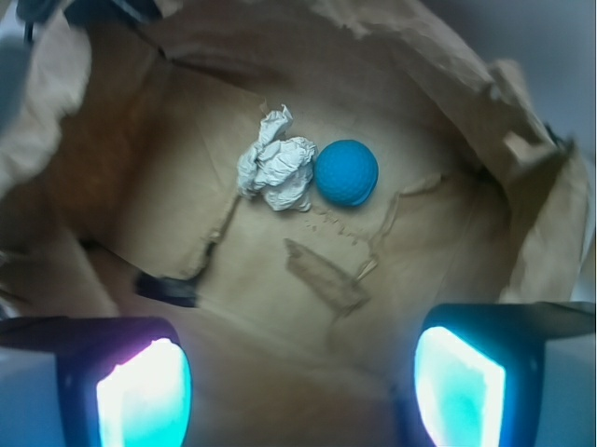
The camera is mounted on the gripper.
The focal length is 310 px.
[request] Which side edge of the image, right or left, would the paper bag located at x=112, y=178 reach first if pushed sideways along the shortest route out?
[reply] Left
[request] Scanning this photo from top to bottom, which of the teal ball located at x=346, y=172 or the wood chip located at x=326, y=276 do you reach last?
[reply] The wood chip
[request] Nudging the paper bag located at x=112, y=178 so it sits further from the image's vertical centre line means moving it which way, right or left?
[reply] Left
